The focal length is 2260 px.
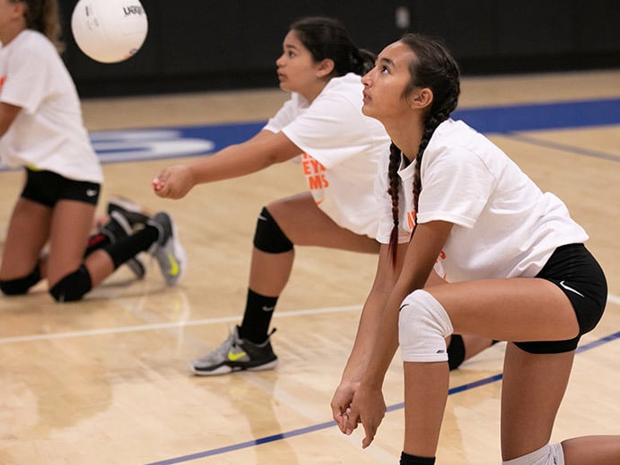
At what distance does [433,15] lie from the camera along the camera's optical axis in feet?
80.4

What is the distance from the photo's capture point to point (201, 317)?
9.17 m

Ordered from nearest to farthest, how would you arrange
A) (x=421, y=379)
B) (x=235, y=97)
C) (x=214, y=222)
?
1. (x=421, y=379)
2. (x=214, y=222)
3. (x=235, y=97)

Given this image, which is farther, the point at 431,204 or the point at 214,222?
the point at 214,222

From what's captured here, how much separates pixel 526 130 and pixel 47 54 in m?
8.85

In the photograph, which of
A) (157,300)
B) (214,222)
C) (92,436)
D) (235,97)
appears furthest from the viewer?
(235,97)

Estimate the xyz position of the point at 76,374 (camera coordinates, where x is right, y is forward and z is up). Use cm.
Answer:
(-80, 777, -49)

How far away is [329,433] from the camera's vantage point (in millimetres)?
6613

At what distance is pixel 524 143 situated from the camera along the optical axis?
16755 millimetres

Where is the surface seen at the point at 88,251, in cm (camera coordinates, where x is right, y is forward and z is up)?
(-100, 1024, -9)

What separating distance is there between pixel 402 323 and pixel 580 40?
21018 mm

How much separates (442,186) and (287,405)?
2225 mm

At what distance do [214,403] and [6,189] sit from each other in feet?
24.3

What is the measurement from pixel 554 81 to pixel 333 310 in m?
15.6

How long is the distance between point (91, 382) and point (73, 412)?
0.58 metres

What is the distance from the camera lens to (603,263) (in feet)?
33.6

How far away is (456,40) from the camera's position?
24.8 meters

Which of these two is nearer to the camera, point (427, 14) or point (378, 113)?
point (378, 113)

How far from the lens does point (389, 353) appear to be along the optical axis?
5210 millimetres

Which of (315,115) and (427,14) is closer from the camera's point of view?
(315,115)

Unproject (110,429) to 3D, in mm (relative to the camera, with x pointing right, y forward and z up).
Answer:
(-596, 6743, -588)

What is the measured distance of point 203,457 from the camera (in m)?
6.26

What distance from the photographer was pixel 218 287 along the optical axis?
1001 centimetres
